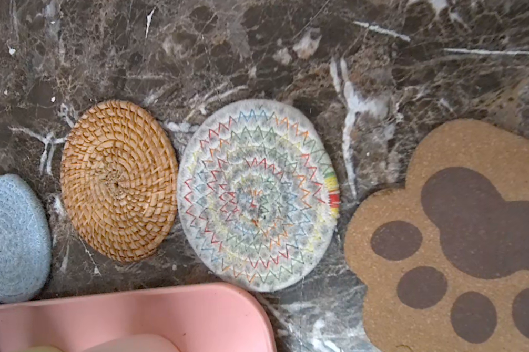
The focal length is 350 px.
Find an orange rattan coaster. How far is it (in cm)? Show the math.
Location: (119, 164)
Endpoints: (116, 259), (120, 101)
Size in pixels = √((120 − 116)² + (259 − 101)²) = 158 px
Actual size ≈ 10.6 cm
Distance = focal length × actual size ÷ size in pixels = 350 × 10.6 ÷ 158 = 23.5 cm
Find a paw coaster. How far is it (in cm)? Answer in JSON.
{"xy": [474, 251], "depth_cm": 17.3}
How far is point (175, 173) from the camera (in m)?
0.234
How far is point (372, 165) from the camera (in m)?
0.192
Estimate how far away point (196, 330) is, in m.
0.243
